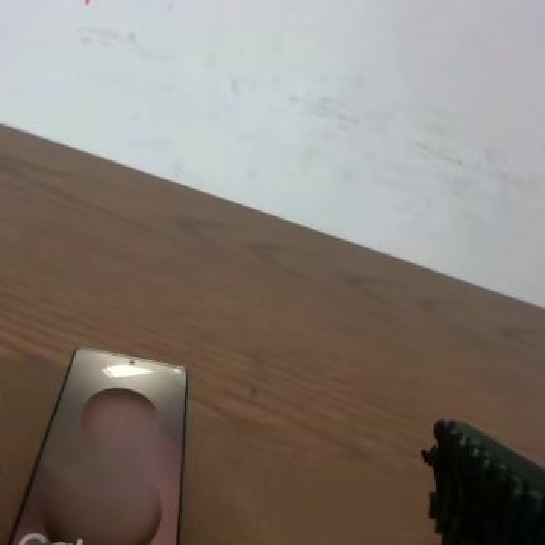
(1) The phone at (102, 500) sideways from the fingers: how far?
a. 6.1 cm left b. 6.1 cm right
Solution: a.
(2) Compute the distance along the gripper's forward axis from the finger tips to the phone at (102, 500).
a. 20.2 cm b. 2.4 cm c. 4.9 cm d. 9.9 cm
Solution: d.
